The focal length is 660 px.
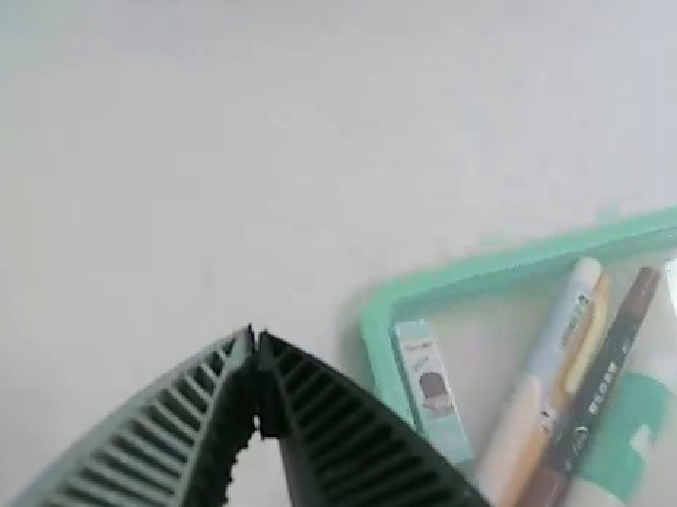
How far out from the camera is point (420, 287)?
0.966 ft

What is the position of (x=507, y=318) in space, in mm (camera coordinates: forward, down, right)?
(290, 28, 72)

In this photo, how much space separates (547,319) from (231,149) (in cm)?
17.3

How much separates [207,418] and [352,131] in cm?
25.6

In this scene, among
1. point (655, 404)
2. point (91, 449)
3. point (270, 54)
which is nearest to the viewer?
point (91, 449)

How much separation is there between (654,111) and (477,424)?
0.190 metres

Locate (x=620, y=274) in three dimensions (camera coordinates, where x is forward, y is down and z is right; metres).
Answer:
(0.300, 0.009, 0.123)

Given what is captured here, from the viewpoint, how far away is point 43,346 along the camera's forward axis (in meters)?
0.286

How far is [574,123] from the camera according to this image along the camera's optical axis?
34.2 centimetres

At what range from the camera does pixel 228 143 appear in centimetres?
34.1

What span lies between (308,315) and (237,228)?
0.058m

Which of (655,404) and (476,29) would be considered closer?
(655,404)

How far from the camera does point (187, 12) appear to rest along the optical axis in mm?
391

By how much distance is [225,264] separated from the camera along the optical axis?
0.304 meters

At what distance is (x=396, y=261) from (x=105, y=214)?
0.145 meters

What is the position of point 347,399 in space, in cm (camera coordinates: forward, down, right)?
(10.9, 2.4, 0.1)

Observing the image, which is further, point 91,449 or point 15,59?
point 15,59

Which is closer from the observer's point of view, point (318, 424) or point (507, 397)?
point (318, 424)

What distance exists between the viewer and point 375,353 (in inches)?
11.04

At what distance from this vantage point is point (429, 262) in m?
0.303

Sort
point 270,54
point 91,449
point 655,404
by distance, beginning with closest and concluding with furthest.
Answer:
point 91,449 → point 655,404 → point 270,54

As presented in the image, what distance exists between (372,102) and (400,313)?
4.88 inches

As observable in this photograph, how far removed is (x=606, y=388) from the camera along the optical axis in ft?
0.904
